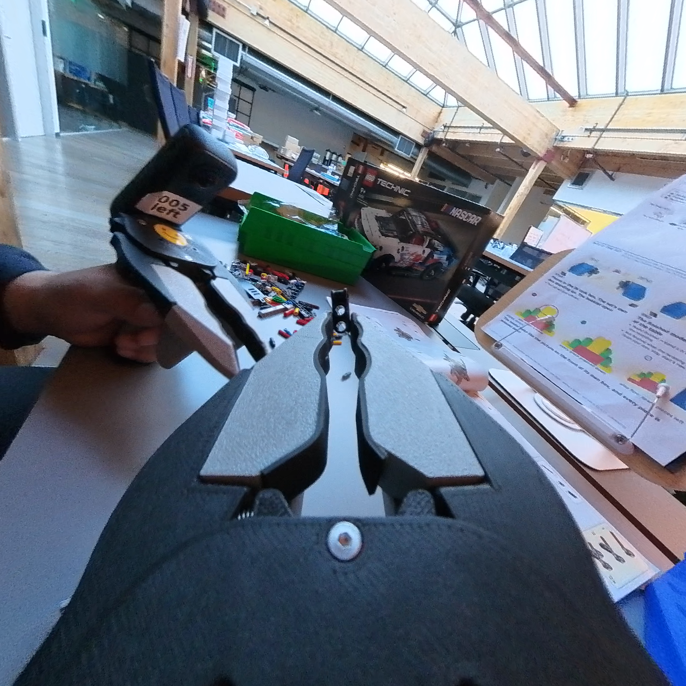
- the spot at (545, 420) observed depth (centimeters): 48.0
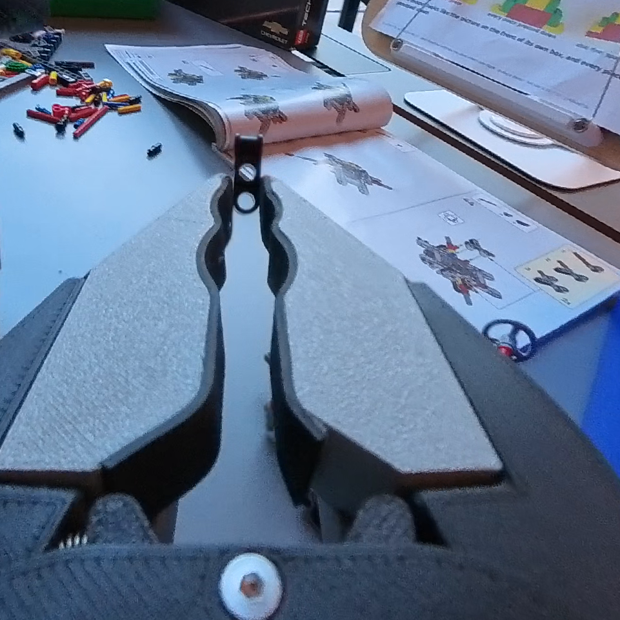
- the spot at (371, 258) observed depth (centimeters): 10.4
